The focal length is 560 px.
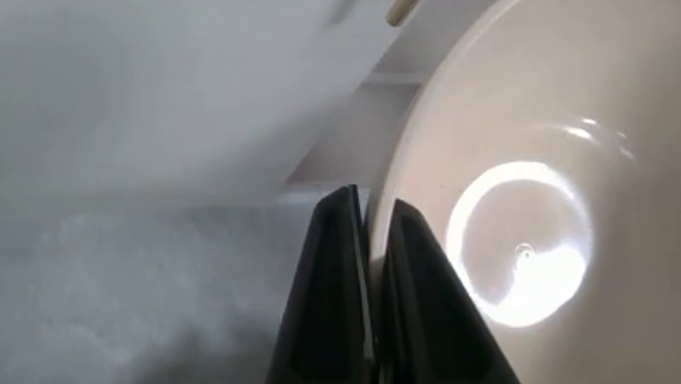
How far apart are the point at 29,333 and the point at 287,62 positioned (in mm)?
518

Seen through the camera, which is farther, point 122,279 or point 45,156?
point 122,279

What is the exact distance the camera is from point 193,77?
0.42 metres

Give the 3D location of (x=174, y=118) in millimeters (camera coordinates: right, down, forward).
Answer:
(-144, -63, 488)

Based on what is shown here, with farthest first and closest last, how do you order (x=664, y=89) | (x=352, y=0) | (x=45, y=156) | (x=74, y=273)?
(x=74, y=273) → (x=45, y=156) → (x=352, y=0) → (x=664, y=89)

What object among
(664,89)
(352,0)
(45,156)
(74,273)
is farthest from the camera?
(74,273)

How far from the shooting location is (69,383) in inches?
27.17

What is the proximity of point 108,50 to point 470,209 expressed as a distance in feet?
0.96

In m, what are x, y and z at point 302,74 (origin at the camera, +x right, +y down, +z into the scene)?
(-0.030, -0.094, 0.457)

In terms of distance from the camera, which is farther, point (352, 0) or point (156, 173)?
point (156, 173)

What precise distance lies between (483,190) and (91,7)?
263mm

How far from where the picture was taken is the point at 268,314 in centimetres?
82.9

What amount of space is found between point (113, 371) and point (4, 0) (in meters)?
0.55

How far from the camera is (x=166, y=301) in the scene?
769mm

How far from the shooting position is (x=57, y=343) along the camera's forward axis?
0.69 meters

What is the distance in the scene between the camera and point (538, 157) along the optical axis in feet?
0.57

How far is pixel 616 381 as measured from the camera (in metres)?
0.17

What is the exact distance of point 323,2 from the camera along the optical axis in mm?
369

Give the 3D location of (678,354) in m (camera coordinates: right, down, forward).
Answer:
(0.103, 0.050, 0.167)

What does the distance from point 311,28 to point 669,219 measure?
27.9 centimetres

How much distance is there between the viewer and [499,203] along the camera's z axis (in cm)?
17.3

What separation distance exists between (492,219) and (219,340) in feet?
2.24

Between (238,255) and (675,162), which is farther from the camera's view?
(238,255)
